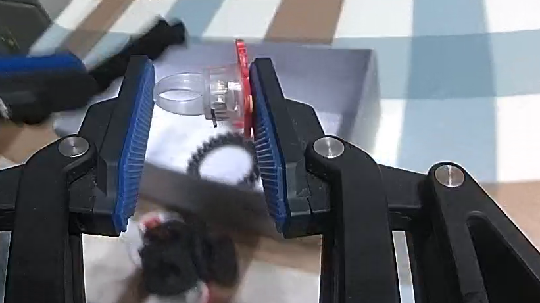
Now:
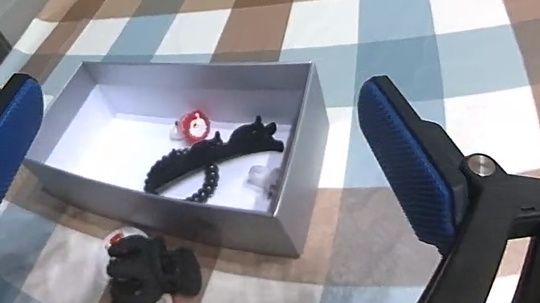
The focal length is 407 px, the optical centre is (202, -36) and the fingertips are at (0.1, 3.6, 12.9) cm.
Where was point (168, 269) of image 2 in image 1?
[207, 256]
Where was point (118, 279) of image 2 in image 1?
[150, 264]
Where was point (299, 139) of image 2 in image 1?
[357, 129]
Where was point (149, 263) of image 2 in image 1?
[188, 249]
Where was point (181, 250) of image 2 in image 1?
[220, 236]
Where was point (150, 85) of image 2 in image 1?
[198, 65]
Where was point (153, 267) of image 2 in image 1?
[193, 253]
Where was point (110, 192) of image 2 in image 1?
[154, 173]
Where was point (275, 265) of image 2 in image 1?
[316, 258]
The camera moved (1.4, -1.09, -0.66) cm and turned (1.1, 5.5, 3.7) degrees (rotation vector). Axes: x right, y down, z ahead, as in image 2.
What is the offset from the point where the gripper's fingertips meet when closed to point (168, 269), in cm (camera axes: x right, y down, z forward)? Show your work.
Same point in image 1: (207, 256)
Lens distortion: too large to triangulate
Depth by eye ≈ 16.1 cm
Right of the camera ≈ -1.7 cm
Down from the camera ≈ 15.3 cm
Offset = (right, down, depth) - fingertips = (-1.7, 15.3, 16.1) - (0.1, 3.6, 12.9) = (-1.8, 11.7, 3.2) cm
Between the fingers? no
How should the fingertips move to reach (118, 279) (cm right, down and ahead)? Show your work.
Same point in image 1: (150, 264)
Lens distortion: too large to triangulate
Depth by eye ≈ 16.6 cm
Right of the camera ≈ -4.5 cm
Down from the camera ≈ 16.9 cm
Offset = (right, down, depth) - fingertips = (-4.5, 16.9, 16.6) - (0.1, 3.6, 12.9) = (-4.6, 13.3, 3.7) cm
Between the fingers? no
